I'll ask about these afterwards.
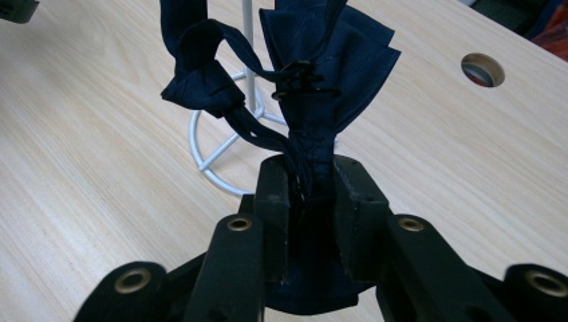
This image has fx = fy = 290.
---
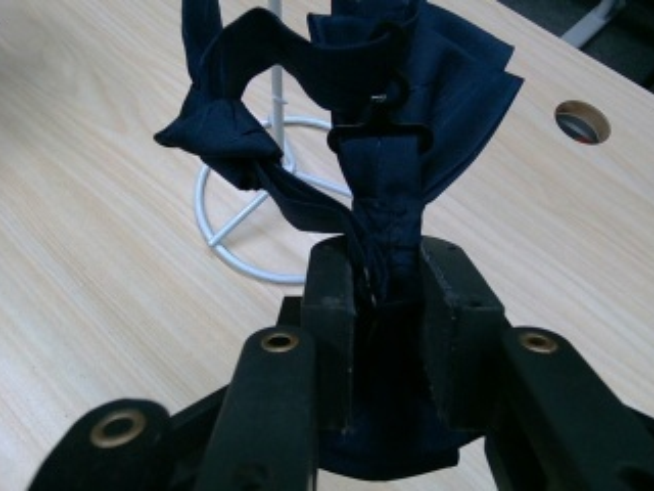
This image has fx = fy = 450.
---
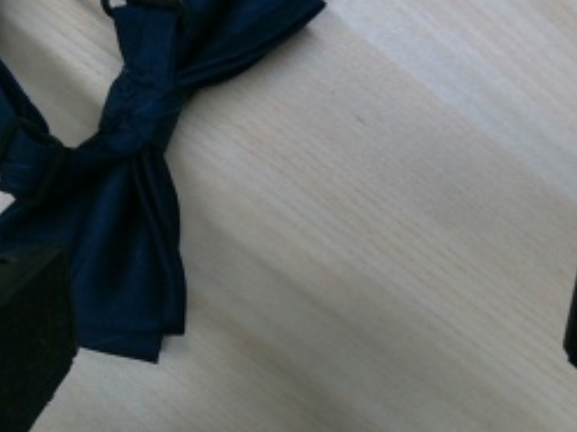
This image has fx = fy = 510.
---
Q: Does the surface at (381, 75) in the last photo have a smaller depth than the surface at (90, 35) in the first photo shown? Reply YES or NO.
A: YES
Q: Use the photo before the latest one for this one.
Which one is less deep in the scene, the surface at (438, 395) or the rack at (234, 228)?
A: surface at (438, 395)
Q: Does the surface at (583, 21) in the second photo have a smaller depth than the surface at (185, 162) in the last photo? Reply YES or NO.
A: NO
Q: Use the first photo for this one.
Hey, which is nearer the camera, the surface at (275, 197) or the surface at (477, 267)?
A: surface at (275, 197)
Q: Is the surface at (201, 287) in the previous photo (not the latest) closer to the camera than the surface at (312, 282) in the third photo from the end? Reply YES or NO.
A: NO
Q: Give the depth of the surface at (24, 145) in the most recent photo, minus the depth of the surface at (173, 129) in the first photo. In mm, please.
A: -167
